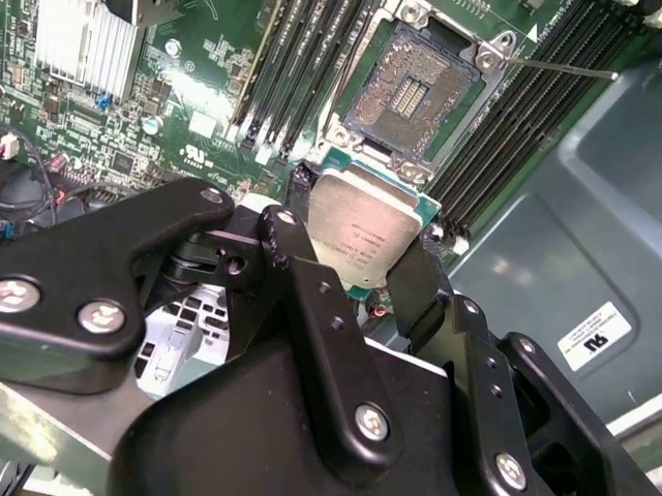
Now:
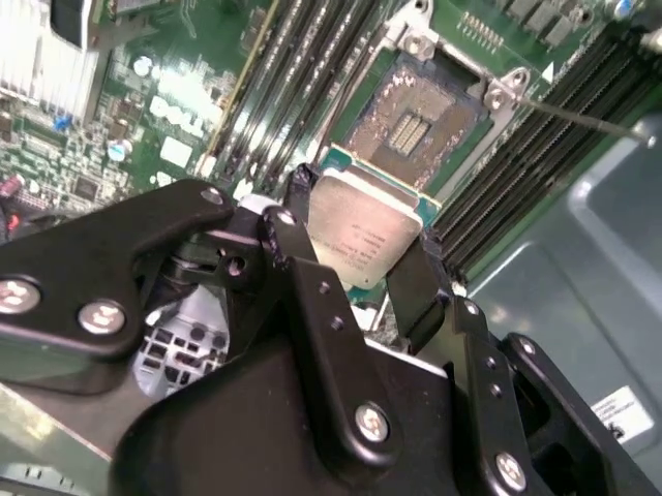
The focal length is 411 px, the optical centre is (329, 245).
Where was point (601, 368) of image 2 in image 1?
[589, 290]
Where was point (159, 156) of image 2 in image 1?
[188, 129]
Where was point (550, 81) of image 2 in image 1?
[535, 41]
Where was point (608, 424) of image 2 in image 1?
[595, 335]
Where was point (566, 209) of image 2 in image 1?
[557, 161]
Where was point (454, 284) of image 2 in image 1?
[458, 239]
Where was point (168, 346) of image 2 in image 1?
[197, 311]
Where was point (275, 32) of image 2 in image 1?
[287, 10]
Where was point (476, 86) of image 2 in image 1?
[467, 50]
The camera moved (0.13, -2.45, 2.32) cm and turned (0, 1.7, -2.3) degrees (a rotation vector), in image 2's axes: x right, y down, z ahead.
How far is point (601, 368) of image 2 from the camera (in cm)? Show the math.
Match in image 1: (589, 290)
Lens distortion: small
Without the rotation = (589, 290) rotated by (0, -1.7, 2.3) degrees = (570, 299)
Shift in y = 299 - 368 = -69 px
Pixels from centre = 299 - 245 = 54 px
Depth = (focal length × move down - pixels from centre × move ahead) / shift = (411 × (-2.45) - 54 × 2.32) / (-69) = (-1006.95 - 125.28) / (-69) = -1132.23 / (-69) = 16.4 cm
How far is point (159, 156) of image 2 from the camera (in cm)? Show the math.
Match in image 1: (188, 129)
Lens distortion: small
Without the rotation = (188, 129) rotated by (0, -1.7, 2.3) degrees = (179, 122)
Shift in y = 122 - 156 = -34 px
Pixels from centre = 122 - 245 = -123 px
Depth = (focal length × move down - pixels from centre × move ahead) / shift = (411 × (-2.45) - (-123) × 2.32) / (-34) = (-1006.95 - (-285.36)) / (-34) = -721.59 / (-34) = 21.2 cm
